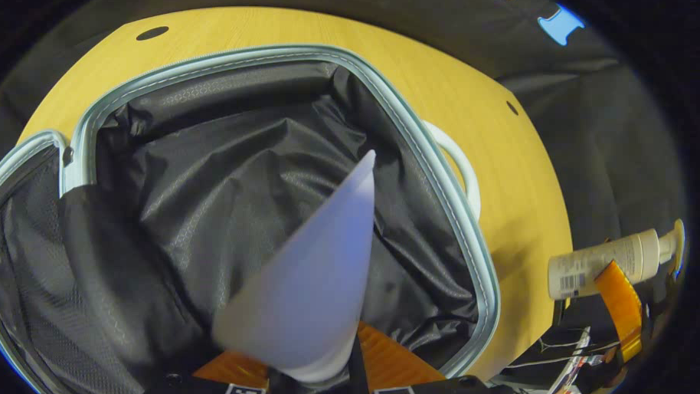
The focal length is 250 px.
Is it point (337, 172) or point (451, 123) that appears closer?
point (337, 172)

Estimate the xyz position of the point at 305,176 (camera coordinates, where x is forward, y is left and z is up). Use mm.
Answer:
(202, 37, 20)

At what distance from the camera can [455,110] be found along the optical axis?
0.360m

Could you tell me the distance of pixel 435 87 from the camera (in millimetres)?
365

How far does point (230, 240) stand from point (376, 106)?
0.170 meters

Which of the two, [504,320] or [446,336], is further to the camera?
[504,320]

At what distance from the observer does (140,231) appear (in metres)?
0.129

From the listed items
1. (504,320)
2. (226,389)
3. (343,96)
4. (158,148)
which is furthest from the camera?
(504,320)

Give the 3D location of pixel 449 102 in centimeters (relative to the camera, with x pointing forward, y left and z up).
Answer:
(36.4, -16.9, 18.5)

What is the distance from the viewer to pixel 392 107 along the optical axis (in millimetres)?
192

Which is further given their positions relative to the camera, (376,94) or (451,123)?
(451,123)

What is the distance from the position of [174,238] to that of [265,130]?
4.91 inches

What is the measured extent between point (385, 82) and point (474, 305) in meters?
0.230

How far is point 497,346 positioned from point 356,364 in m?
0.329

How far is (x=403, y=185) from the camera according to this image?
0.666ft

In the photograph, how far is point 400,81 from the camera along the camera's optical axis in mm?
324

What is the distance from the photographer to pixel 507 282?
0.293 meters

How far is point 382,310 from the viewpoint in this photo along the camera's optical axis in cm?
19.1

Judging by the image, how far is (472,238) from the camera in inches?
6.87

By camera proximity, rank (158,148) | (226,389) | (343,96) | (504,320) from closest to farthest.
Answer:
(226,389) → (158,148) → (343,96) → (504,320)

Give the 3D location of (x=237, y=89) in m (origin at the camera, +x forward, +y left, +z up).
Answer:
(0.164, 0.085, 0.101)

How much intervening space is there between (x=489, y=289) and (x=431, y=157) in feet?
0.430

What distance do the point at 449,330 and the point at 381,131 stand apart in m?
0.212
